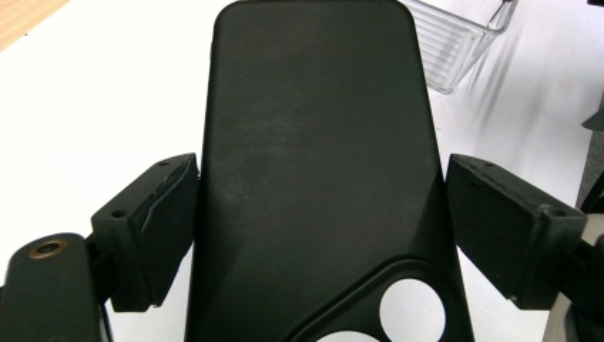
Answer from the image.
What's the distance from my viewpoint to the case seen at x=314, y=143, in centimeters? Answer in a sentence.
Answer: In camera coordinates, the case seen at x=314, y=143 has a depth of 9.1 cm.
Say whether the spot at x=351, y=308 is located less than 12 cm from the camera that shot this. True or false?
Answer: true
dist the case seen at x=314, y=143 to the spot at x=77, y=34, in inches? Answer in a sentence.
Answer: The actual distance between the case seen at x=314, y=143 and the spot at x=77, y=34 is close to 12.8 in.
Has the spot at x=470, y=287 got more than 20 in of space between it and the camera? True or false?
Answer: false
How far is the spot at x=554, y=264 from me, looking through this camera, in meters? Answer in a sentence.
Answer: The distance from the camera to the spot at x=554, y=264 is 0.062 m.
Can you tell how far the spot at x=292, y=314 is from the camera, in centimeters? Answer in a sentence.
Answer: The range from the camera to the spot at x=292, y=314 is 7.9 cm.
